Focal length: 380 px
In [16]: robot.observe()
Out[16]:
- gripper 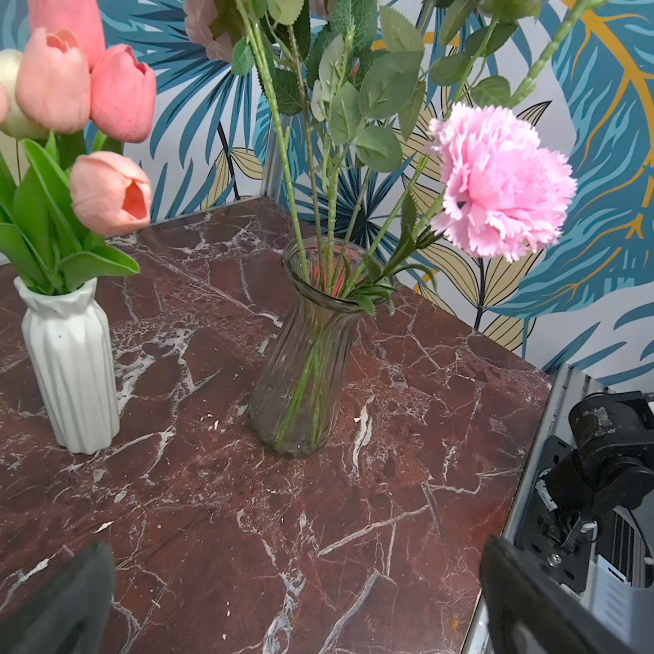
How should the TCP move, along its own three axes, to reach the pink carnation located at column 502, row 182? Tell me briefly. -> 8.8cm to the right, 7.0cm up and 10.8cm forward from the fingertips.
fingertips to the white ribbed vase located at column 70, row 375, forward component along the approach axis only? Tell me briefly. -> 20.1cm from the fingertips.
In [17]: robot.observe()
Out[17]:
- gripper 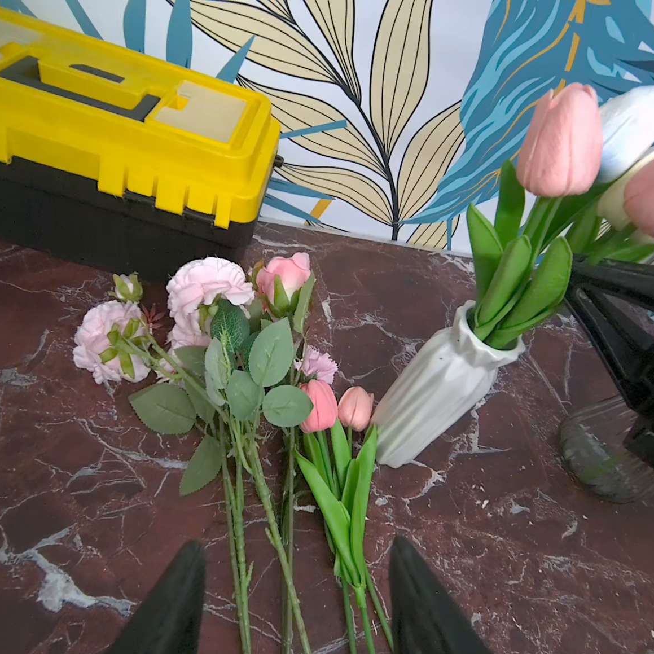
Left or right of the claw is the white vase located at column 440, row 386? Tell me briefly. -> That's right.
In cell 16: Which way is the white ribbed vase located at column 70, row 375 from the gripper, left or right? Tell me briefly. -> Left, no doubt.
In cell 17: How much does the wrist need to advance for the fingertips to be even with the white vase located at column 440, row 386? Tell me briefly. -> 18.7cm from the fingertips.
